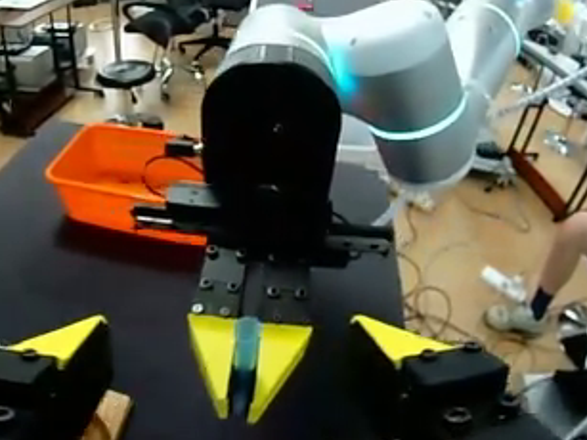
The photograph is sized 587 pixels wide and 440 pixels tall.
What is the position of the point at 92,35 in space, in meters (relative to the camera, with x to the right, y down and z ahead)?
(-1.788, -1.663, 3.076)

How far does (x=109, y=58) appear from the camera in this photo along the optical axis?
274.8cm

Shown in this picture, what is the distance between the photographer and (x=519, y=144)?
101.67 inches

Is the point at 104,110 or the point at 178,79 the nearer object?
the point at 104,110

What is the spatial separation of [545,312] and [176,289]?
1588 mm

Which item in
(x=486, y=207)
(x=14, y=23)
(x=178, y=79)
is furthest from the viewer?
(x=178, y=79)

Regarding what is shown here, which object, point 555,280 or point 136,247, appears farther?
point 555,280

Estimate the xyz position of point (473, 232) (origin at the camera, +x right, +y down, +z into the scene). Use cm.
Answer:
(88.4, 7.9, 185.9)

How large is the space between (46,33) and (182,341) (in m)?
2.826

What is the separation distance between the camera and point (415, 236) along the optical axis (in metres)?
1.784

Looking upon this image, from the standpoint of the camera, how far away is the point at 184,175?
0.622 meters

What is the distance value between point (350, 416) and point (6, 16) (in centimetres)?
208.6

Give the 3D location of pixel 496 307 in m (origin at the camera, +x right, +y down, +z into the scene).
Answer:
(0.813, 0.359, 1.455)

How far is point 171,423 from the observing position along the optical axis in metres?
0.371

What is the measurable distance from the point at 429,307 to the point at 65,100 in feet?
7.777

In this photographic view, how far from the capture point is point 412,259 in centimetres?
167.7

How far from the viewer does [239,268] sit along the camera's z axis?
0.634 ft

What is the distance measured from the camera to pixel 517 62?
432.5cm

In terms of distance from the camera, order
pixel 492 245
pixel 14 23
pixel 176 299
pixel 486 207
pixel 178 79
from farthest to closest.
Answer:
pixel 178 79, pixel 486 207, pixel 492 245, pixel 14 23, pixel 176 299

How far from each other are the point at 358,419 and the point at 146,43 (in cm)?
335.2

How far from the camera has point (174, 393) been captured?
1.302 ft

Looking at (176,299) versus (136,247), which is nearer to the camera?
(176,299)

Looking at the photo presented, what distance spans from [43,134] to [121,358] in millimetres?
522
